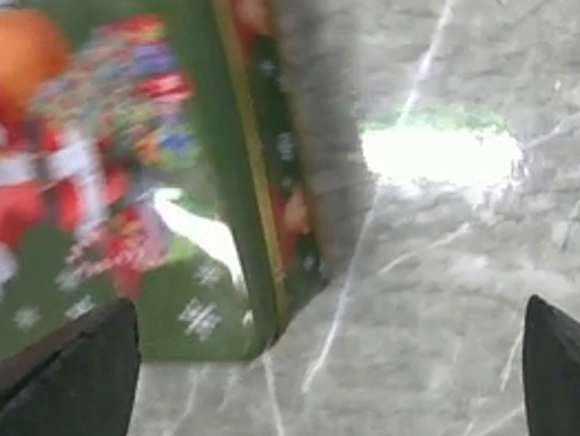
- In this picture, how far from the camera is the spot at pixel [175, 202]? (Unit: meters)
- about 0.319 m
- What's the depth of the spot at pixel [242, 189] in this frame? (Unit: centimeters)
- about 31.2 cm
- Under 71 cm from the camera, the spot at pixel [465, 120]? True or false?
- true
